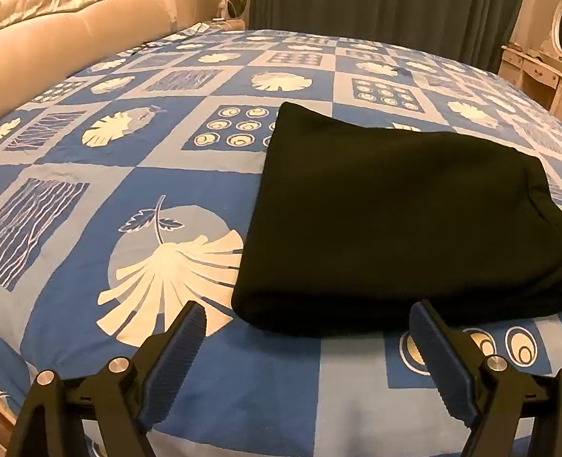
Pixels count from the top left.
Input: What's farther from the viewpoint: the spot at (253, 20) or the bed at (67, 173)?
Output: The spot at (253, 20) is further.
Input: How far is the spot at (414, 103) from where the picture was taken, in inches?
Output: Maybe 20.7 in.
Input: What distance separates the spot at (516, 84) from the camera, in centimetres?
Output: That's 184.6 cm.
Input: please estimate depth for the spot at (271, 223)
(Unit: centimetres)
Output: Maybe 18.5 cm.
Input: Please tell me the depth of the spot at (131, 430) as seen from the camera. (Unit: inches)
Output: It's about 1.9 in away.
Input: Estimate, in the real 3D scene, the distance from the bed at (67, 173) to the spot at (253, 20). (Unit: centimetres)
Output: Around 297.5 cm, point to point.
